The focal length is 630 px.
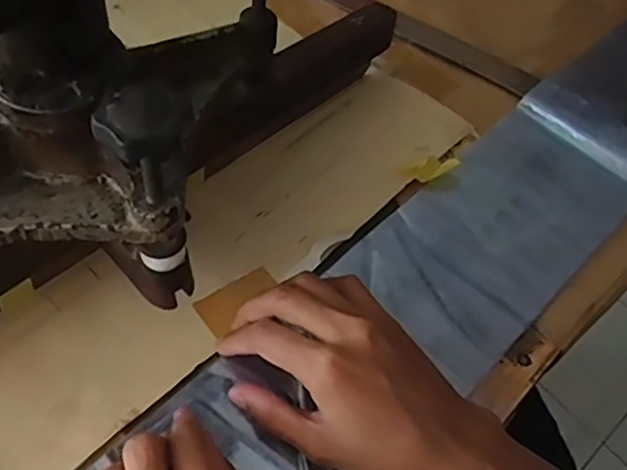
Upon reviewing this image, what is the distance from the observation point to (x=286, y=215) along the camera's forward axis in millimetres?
405

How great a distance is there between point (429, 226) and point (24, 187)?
0.791 ft

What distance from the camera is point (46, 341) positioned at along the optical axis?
1.129 feet

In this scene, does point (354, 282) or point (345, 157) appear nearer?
point (354, 282)

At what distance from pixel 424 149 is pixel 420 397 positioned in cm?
18.9

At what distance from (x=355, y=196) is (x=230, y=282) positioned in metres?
0.104

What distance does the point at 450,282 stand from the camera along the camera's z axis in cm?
38.3

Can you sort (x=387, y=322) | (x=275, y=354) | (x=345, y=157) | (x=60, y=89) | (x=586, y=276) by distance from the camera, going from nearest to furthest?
(x=60, y=89) < (x=275, y=354) < (x=387, y=322) < (x=586, y=276) < (x=345, y=157)

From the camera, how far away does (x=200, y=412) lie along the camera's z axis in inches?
13.17

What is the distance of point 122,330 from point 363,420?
5.76 inches

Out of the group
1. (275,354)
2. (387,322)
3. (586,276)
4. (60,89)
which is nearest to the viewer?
(60,89)

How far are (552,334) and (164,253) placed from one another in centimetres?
23.2

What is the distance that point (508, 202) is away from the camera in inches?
16.47

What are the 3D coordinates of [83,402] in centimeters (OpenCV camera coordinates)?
(-11.8, 8.5, 32.8)

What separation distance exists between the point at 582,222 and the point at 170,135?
296 millimetres

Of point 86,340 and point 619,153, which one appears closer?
point 86,340

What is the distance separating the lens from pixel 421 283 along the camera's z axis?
15.11 inches

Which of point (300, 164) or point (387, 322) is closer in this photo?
point (387, 322)

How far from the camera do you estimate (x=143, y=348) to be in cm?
34.8

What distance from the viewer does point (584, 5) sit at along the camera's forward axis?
562 millimetres

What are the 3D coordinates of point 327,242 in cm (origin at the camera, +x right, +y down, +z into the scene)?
(0.8, 0.4, 38.8)

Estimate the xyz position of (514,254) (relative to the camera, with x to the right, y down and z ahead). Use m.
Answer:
(0.124, 0.011, 0.397)

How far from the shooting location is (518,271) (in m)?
0.393
